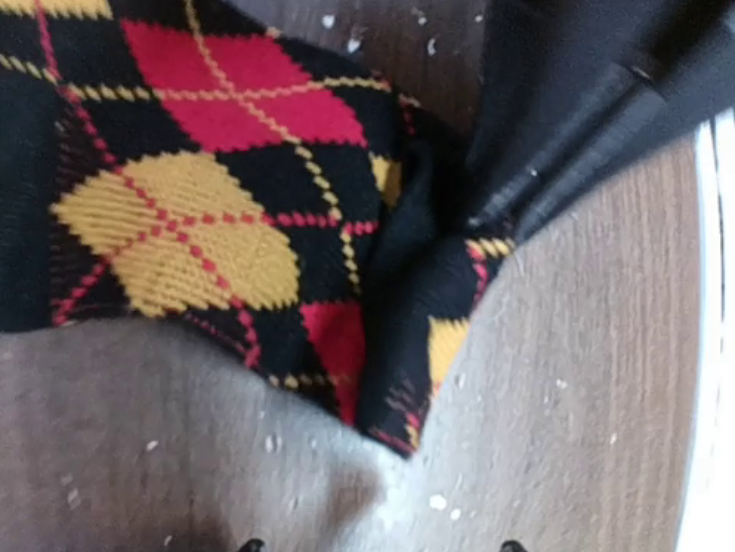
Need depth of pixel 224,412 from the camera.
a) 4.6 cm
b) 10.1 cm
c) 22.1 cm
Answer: b
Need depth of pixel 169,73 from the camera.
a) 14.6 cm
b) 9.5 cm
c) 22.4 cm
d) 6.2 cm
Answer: b
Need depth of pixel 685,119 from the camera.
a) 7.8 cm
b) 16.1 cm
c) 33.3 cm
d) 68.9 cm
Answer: a
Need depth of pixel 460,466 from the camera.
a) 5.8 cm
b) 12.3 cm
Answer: b
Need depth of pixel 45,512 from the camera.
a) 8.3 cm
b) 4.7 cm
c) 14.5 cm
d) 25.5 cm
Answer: a
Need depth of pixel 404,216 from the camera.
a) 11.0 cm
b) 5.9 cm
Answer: a
